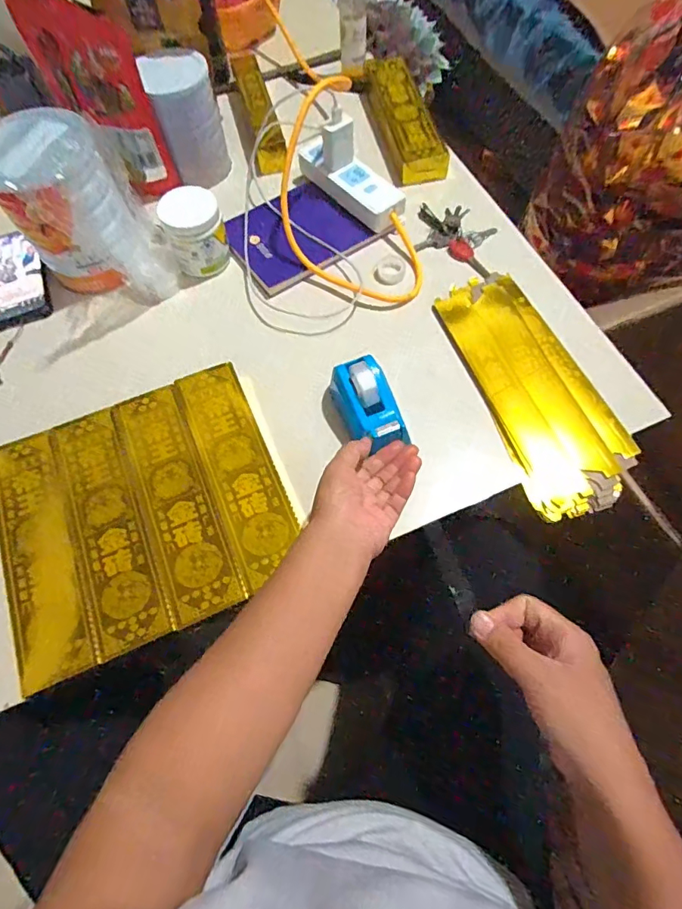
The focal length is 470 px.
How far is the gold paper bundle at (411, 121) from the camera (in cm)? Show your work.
Edge pixels: (376, 59), (428, 183)
Real span ≈ 20.2 cm
Apparent span = √((428 − 376)² + (183 − 59)²) = 134 px
Distance from the camera = focal length × real span / apparent span = 470 × 20.2 / 134 = 70.9 cm
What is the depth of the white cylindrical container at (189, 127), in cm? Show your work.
Edge pixels: (170, 49), (209, 188)
Real span ≈ 19.9 cm
Apparent span = √((209 − 170)² + (188 − 49)²) = 144 px
Distance from the camera = focal length × real span / apparent span = 470 × 19.9 / 144 = 65.0 cm
